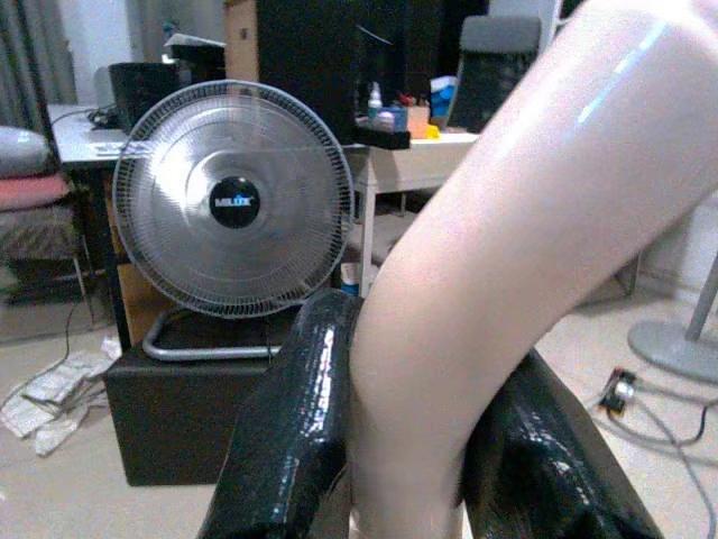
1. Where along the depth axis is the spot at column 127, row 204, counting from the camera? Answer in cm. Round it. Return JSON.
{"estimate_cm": 81}
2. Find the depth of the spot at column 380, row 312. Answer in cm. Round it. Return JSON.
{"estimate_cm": 6}
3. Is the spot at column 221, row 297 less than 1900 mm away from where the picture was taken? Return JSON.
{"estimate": true}
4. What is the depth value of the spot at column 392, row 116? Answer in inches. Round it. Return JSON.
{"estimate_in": 46}
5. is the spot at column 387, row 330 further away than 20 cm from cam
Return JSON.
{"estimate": false}
